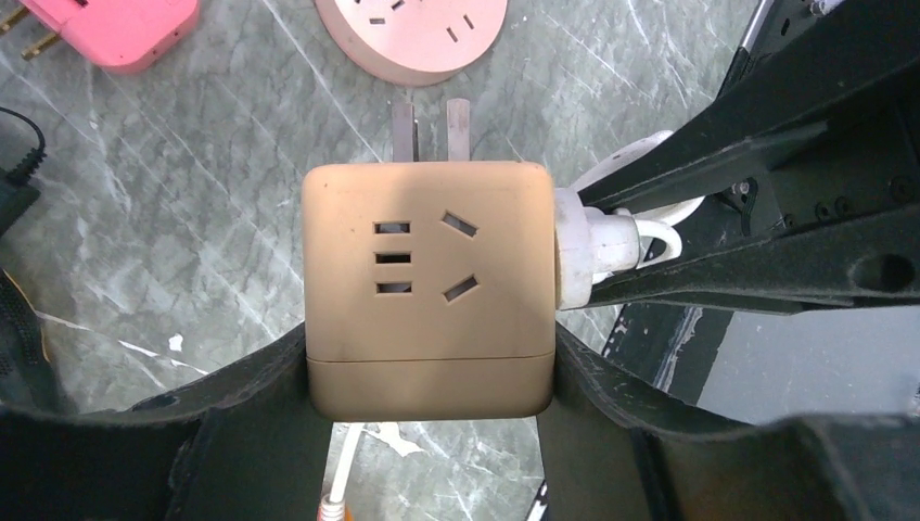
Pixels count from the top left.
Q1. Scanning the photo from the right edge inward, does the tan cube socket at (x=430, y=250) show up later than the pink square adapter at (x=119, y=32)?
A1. no

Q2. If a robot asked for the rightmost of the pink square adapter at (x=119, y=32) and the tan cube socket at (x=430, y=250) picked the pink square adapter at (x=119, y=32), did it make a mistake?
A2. yes

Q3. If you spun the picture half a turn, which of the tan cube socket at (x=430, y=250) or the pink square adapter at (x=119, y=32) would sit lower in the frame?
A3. the pink square adapter

